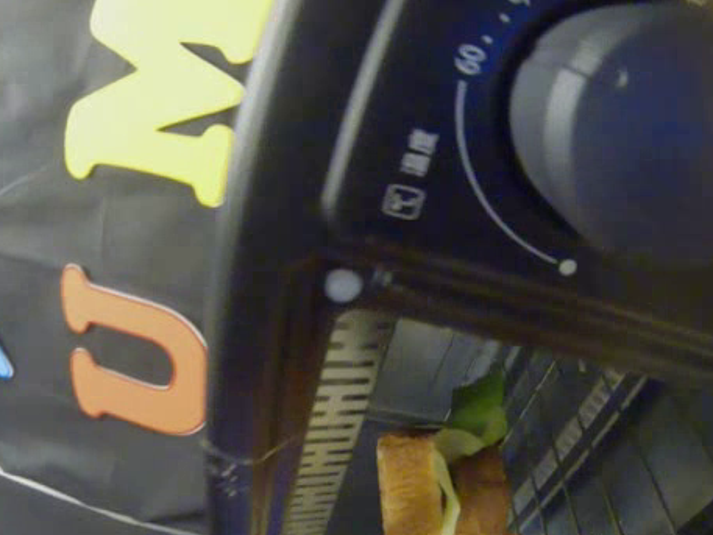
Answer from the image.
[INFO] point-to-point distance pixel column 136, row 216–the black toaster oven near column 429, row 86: 26.7 inches
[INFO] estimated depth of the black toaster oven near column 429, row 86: 2.6 inches
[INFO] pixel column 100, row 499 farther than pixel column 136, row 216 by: 6.3 inches
